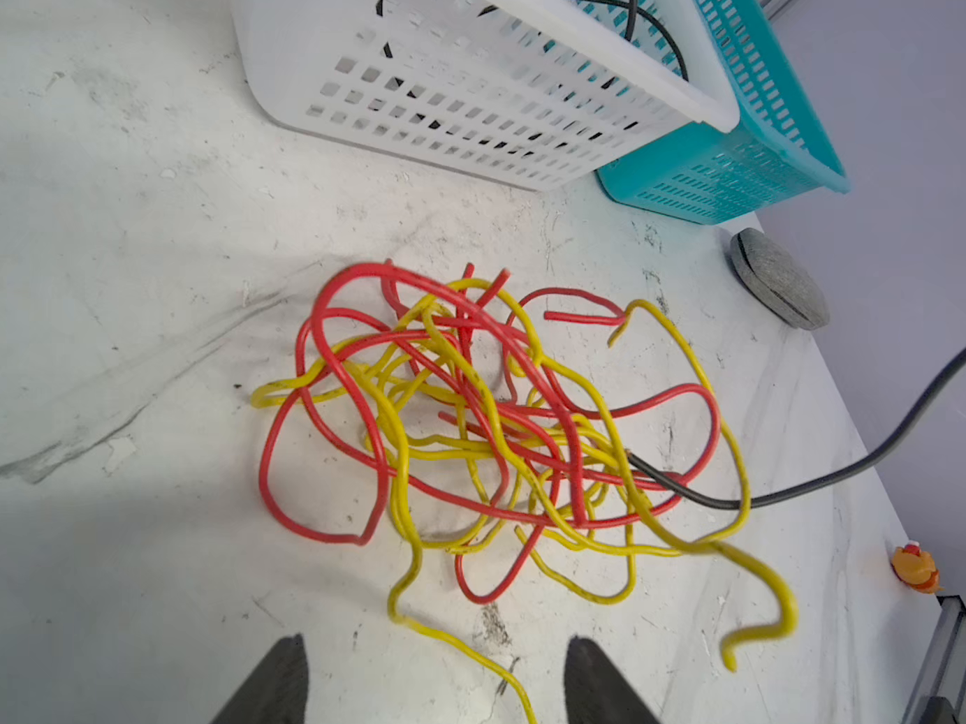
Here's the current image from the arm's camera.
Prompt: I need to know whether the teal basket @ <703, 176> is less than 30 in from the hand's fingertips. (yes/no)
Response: yes

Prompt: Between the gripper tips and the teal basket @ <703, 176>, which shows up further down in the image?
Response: In the image, the gripper tips appear further down.

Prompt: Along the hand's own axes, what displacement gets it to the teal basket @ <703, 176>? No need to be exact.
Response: You'd move 8 in right, 3 in up and 12 in forward.

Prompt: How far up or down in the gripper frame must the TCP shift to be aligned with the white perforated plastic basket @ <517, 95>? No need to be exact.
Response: Go 4 in up.

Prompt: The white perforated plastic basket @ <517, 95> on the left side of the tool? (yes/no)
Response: no

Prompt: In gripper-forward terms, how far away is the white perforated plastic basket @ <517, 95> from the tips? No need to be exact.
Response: Roughly 7 in ahead of the tips.

